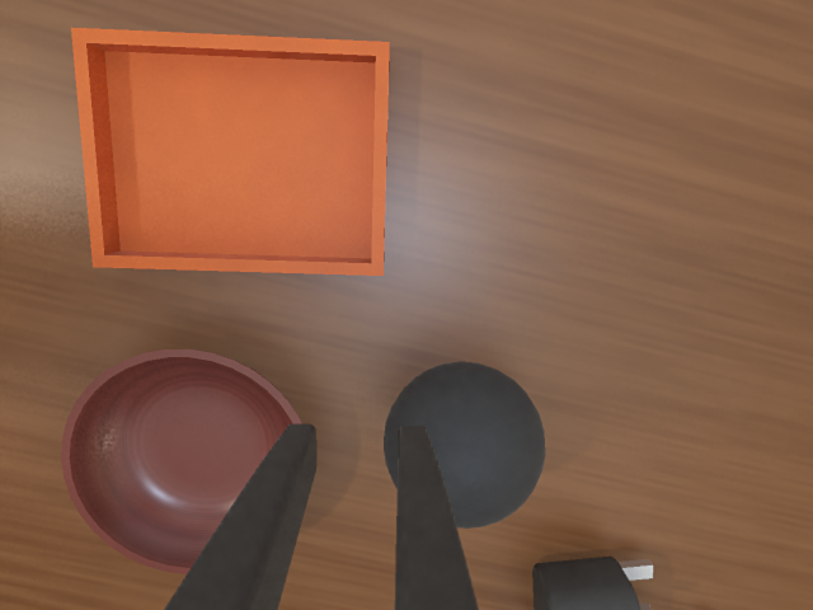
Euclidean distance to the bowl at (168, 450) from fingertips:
12.4 centimeters
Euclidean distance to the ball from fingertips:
5.0 centimeters
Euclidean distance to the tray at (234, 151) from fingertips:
12.0 centimeters
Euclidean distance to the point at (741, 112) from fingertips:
18.3 centimeters
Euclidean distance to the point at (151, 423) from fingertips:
12.4 centimeters
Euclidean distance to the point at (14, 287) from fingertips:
16.1 centimeters
